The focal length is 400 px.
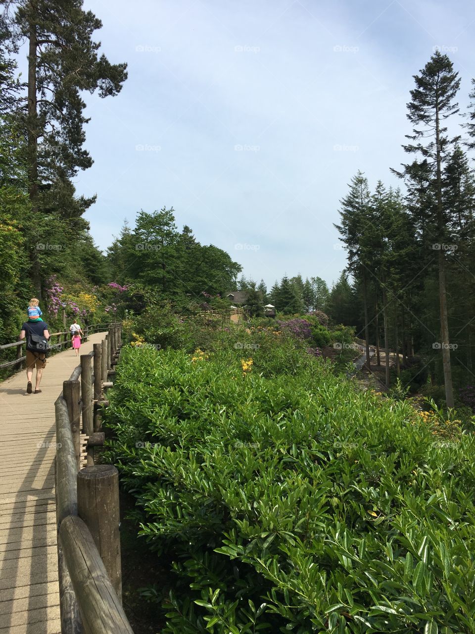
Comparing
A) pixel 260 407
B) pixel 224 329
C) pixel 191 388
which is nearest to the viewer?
pixel 260 407

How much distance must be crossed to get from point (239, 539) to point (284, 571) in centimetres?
28

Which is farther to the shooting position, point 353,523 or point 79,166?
point 79,166

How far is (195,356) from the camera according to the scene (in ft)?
34.9

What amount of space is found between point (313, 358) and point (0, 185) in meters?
12.2

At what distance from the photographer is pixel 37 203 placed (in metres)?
17.5

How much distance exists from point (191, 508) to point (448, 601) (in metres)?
1.60

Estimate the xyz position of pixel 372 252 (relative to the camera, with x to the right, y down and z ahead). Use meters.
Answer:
(12.59, -6.03, 37.19)

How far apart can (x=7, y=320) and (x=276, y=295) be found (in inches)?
2608

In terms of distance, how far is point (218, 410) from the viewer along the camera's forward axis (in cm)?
414

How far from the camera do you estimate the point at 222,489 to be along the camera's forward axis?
2404mm

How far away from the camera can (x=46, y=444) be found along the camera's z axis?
5.85 meters

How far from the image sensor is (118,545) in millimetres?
1595

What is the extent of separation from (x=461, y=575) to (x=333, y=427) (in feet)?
6.56

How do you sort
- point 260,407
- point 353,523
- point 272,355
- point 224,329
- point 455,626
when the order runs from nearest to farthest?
point 455,626 < point 353,523 < point 260,407 < point 272,355 < point 224,329

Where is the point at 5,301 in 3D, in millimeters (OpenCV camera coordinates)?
(-7581, -494, 13023)

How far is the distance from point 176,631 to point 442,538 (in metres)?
1.53

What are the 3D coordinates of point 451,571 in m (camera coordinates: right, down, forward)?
(0.85, 1.02, 1.59)

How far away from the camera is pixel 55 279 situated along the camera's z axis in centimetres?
2123

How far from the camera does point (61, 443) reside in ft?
10.1

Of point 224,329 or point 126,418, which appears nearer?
point 126,418

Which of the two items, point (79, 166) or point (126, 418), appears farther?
point (79, 166)

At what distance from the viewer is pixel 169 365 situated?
22.4 ft
